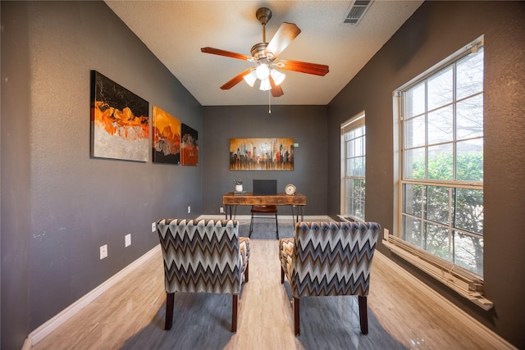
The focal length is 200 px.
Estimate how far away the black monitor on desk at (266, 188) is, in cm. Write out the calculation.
Edges: (252, 187), (277, 187)
True span ≈ 40.9 cm
Span in the image = 277 − 252 = 25 px
Distance = focal length × true span ÷ span in the image = 200 × 40.9 ÷ 25 = 327.2 cm
